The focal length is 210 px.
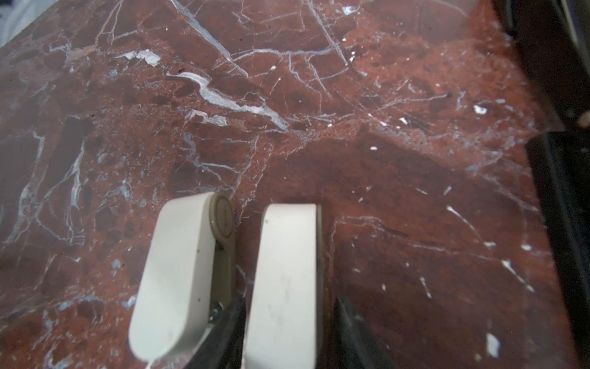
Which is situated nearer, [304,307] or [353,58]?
[304,307]

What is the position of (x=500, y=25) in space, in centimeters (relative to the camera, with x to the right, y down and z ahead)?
(14.4, -10.2, 14.1)

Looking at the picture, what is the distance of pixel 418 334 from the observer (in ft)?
0.296

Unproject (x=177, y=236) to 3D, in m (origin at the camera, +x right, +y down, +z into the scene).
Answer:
(-0.047, 0.020, 0.090)

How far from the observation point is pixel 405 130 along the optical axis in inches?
4.93

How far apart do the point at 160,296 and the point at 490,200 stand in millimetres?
155

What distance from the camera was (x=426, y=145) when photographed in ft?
0.393

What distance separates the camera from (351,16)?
168 mm

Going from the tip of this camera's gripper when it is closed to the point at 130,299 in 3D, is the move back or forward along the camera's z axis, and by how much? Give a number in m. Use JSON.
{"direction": "forward", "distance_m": 0.024}

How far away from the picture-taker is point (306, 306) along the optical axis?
0.069 meters

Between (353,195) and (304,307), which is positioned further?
(353,195)

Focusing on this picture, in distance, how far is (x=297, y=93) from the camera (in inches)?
5.89

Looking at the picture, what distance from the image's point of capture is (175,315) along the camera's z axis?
7.3cm

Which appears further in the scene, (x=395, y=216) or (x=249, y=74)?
(x=249, y=74)

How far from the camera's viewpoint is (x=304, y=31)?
17.2 centimetres

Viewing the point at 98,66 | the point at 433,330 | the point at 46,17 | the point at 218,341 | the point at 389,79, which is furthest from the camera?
the point at 46,17

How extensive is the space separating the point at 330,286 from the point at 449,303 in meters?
0.052

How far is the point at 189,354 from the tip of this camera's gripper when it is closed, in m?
0.056

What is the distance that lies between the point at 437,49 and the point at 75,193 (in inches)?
10.80

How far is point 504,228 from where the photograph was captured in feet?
0.324

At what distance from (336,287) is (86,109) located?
245 mm

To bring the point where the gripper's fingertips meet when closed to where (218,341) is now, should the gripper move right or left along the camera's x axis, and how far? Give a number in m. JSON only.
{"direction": "left", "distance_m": 0.022}

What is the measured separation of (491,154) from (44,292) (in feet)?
0.896

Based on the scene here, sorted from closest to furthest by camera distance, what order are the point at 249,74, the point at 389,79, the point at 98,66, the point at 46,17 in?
1. the point at 389,79
2. the point at 249,74
3. the point at 98,66
4. the point at 46,17

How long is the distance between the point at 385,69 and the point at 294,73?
0.064 metres

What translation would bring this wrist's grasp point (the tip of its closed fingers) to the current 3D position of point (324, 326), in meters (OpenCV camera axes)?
(0.018, 0.011, 0.003)

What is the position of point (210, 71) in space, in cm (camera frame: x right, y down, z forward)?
(-6.4, -8.9, 17.4)
